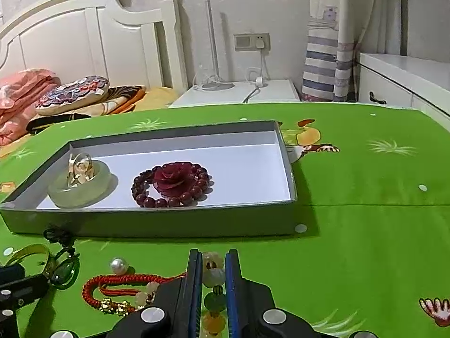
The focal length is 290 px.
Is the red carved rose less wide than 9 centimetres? yes
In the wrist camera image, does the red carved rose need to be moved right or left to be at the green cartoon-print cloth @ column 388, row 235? right
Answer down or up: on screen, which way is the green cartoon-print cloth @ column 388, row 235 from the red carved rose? down
